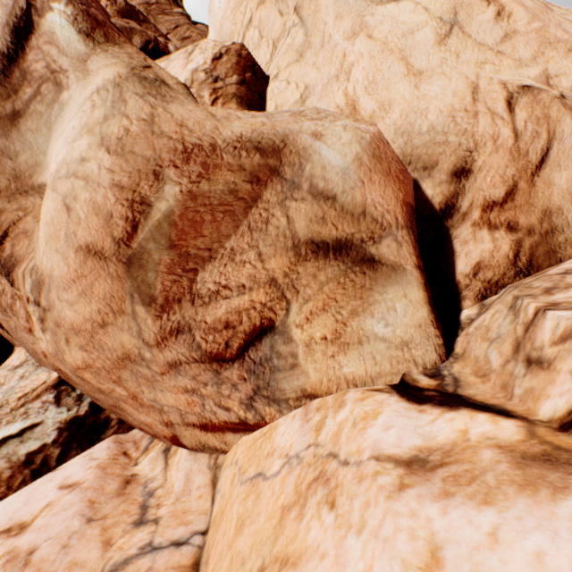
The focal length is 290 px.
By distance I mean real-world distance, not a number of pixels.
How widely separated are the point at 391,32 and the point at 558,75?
4.18 metres

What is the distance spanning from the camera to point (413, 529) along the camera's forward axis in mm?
1948

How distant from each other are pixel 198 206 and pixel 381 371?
13.5 feet

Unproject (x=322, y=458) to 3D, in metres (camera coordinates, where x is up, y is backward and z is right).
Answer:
(-2.05, -3.41, 0.43)

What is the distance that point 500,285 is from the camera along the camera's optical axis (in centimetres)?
601

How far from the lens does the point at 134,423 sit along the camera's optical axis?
21.4 ft

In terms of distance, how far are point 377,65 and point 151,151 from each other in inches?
233

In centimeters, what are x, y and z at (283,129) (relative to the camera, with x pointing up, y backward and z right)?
(276, -502, -4)

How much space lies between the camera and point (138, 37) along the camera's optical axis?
1009cm

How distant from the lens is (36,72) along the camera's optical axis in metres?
6.02

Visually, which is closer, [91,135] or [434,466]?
[434,466]

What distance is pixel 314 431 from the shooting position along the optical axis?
4012mm

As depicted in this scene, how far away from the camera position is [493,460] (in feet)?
7.39

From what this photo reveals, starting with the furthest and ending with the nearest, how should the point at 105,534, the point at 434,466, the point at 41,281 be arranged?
the point at 41,281, the point at 105,534, the point at 434,466

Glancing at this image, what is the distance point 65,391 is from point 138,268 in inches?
181

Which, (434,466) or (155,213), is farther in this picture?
(155,213)

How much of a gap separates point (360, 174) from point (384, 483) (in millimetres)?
4429

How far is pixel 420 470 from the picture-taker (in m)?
2.49

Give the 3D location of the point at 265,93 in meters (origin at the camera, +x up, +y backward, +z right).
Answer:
(5.98, -8.88, -0.62)

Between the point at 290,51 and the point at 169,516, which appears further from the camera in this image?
the point at 290,51

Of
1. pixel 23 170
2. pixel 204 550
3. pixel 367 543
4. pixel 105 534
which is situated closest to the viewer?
pixel 367 543

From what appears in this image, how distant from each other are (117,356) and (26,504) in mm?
3536

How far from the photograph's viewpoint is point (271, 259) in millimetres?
5066
